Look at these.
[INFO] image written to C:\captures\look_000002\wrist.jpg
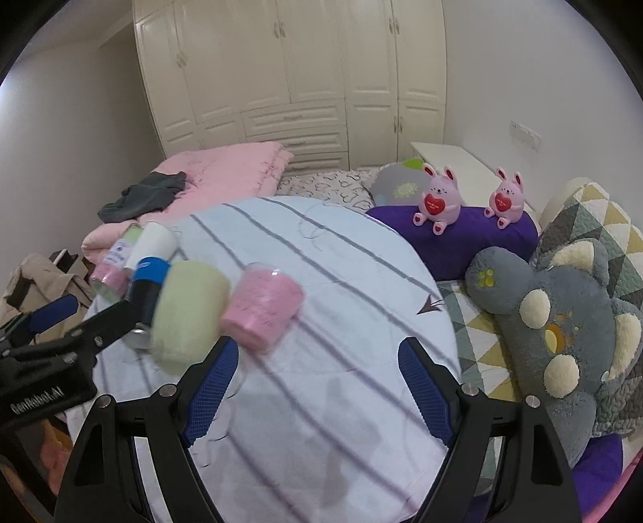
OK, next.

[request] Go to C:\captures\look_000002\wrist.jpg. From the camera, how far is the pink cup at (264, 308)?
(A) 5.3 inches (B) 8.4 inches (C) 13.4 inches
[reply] B
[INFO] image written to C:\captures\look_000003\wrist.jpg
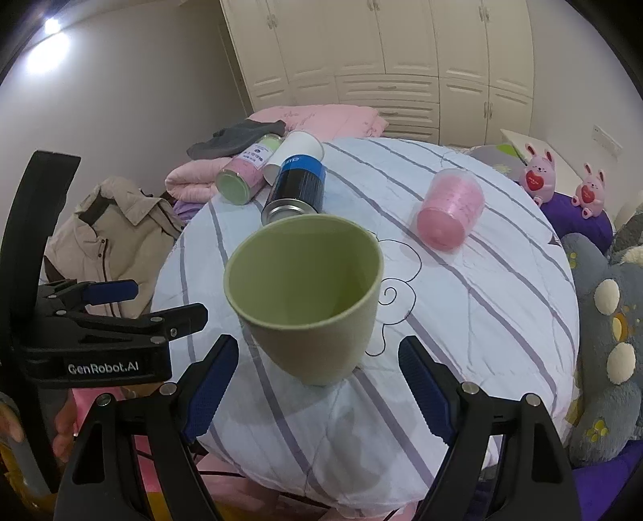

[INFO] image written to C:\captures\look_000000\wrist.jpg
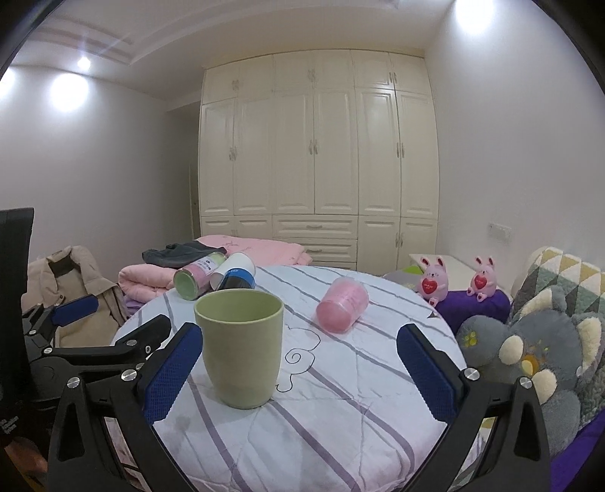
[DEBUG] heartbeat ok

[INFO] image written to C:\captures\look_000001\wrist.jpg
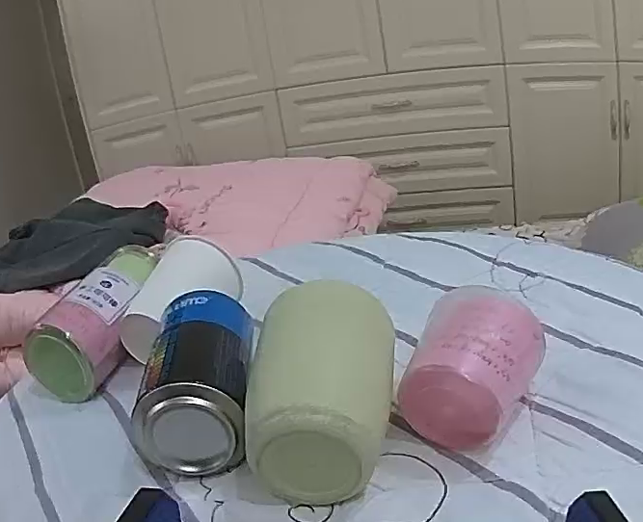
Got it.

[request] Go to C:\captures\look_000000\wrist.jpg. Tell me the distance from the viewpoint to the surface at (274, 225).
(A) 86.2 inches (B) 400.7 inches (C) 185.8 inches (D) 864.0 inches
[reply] A
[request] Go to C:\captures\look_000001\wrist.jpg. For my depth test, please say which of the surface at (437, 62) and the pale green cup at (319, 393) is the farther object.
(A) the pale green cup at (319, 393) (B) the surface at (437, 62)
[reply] B
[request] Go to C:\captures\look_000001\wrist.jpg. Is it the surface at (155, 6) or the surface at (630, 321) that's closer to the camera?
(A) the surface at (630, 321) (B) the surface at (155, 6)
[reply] A
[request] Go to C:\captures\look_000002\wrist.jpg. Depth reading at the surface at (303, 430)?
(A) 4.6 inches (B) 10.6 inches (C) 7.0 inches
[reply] C
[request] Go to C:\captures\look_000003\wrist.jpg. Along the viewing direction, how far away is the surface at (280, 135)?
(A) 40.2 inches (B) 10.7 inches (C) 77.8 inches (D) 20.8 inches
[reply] A
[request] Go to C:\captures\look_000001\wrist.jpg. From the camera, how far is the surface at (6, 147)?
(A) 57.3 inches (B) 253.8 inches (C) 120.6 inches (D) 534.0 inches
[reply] C
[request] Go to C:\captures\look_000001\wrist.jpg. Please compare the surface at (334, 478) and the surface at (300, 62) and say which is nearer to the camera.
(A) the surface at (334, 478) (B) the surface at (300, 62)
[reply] A
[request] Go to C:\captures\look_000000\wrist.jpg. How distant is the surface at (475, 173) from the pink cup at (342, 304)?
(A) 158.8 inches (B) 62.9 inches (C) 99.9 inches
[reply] B
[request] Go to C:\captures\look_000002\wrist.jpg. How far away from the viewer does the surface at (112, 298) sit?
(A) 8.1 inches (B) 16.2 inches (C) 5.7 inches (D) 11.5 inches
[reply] D
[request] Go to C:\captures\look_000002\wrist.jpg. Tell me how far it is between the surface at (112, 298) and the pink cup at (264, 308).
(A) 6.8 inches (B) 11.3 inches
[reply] B
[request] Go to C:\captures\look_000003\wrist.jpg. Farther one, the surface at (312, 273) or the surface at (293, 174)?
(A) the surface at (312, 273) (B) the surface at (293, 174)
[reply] B
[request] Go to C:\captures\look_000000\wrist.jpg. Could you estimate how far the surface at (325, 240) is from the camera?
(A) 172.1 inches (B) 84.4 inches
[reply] B
